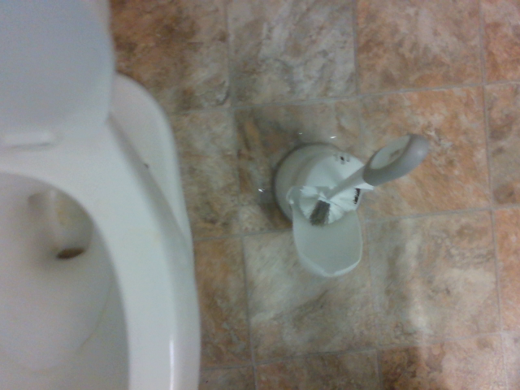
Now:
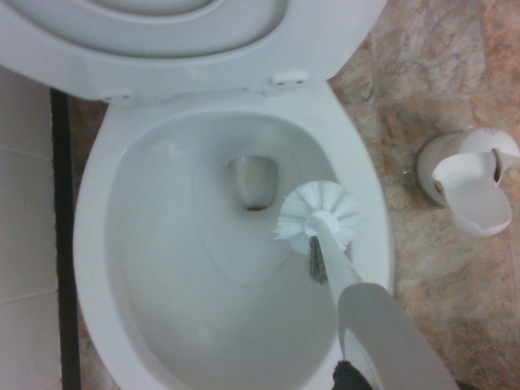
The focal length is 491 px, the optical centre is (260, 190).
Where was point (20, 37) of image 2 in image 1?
out of view
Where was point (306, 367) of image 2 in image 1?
out of view
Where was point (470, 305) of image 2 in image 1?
[327, 336]
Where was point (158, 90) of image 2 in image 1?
out of view
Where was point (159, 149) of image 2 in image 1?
out of view
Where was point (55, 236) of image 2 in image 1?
out of view
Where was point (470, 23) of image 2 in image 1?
[340, 14]
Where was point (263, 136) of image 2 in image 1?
hidden
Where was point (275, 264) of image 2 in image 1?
[81, 329]
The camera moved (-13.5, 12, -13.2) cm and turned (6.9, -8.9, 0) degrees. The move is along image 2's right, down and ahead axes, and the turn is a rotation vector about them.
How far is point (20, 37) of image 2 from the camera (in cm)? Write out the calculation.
Same point in image 1: out of view, so can't triangulate
Depth: about 41.1 cm
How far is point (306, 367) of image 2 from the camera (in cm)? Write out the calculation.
Same point in image 1: out of view, so can't triangulate
Depth: about 52.9 cm
